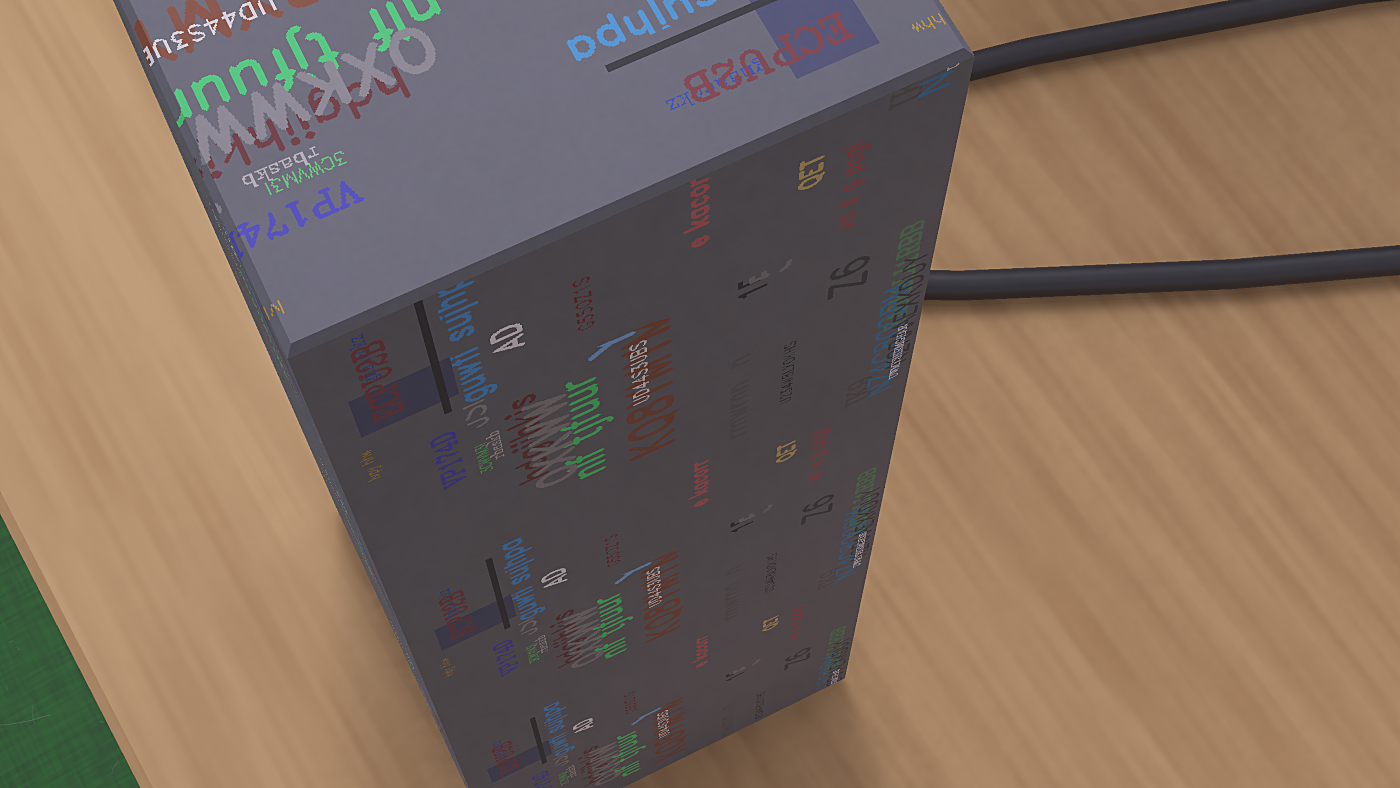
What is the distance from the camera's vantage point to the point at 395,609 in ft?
0.804

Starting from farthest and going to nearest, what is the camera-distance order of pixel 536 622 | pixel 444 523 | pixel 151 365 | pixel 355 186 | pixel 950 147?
pixel 151 365
pixel 536 622
pixel 444 523
pixel 950 147
pixel 355 186

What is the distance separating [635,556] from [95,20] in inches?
8.55

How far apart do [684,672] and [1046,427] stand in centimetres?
10.2

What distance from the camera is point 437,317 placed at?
189 millimetres

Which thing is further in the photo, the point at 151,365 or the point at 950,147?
the point at 151,365

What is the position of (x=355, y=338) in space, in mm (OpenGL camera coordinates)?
(-29, 5, -185)

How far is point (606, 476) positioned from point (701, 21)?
6.3 cm

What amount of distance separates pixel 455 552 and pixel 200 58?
0.221 feet

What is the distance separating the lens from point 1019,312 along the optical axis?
40.4 centimetres

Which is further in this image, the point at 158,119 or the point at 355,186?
the point at 158,119

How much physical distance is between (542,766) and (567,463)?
0.112 m

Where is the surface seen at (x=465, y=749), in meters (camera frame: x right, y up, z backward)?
(-0.033, -0.050, -0.305)

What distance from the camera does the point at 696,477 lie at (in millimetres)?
254

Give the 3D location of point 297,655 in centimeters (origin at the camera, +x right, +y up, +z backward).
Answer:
(-7.0, -4.5, -37.8)

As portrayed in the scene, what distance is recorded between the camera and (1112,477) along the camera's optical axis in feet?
1.282

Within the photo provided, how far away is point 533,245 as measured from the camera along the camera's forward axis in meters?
0.187

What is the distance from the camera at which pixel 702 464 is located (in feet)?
0.825

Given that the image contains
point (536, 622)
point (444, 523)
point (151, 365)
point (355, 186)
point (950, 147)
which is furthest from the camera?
point (151, 365)

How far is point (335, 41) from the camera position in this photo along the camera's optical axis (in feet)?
0.637

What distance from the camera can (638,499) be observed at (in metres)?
0.251

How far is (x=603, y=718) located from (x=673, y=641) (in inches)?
0.96

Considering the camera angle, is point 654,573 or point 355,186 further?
point 654,573
